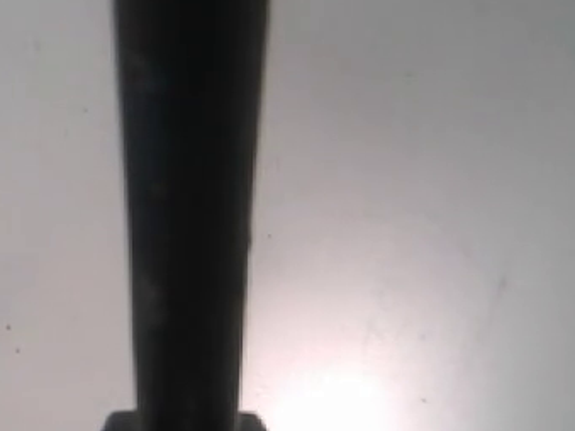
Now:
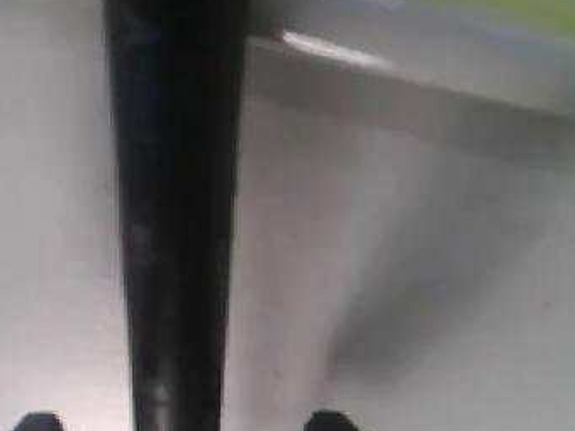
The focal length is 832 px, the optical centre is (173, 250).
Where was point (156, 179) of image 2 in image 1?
moved
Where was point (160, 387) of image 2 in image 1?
moved
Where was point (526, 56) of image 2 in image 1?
out of view
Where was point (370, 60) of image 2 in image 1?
out of view
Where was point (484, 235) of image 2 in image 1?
out of view
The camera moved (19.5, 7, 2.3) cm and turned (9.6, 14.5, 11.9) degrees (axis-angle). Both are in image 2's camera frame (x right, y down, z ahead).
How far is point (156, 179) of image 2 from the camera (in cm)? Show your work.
Match in image 1: it moved, so can't triangulate
Depth: about 7.0 cm
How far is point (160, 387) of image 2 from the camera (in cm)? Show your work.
Match in image 1: it moved, so can't triangulate
Depth: about 8.6 cm
